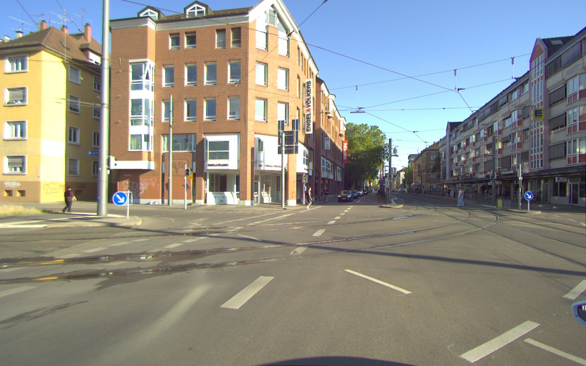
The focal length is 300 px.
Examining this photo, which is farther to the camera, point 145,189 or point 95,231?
point 145,189

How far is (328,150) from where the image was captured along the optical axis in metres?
53.9

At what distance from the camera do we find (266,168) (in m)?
28.9

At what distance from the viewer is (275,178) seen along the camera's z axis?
36577 mm

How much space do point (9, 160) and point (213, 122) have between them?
21962 mm

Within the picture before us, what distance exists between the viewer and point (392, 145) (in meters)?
31.5

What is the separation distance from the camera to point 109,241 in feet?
27.4

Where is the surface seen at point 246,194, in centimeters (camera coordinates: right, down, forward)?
(-444, 83, 2753)

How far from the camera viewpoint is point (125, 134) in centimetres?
2853

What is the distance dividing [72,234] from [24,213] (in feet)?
34.6

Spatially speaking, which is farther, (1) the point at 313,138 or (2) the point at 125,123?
(1) the point at 313,138

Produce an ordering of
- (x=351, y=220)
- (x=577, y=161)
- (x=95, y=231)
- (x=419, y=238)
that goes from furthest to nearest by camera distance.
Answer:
(x=577, y=161) → (x=351, y=220) → (x=95, y=231) → (x=419, y=238)

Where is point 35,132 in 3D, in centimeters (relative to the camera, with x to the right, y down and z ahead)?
(-2567, -501, 2974)

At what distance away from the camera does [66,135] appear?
32.5 metres

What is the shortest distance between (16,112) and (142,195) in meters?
15.4

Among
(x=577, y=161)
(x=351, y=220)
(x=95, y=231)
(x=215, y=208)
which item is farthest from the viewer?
(x=577, y=161)

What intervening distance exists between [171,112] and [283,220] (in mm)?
20391

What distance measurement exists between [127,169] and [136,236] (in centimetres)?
2390

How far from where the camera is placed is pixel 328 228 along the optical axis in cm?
1109

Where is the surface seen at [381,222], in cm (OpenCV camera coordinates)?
(382, 158, 1339)

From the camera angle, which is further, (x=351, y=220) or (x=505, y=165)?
(x=505, y=165)

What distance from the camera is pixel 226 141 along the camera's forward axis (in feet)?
89.6

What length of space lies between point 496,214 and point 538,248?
38.4 feet
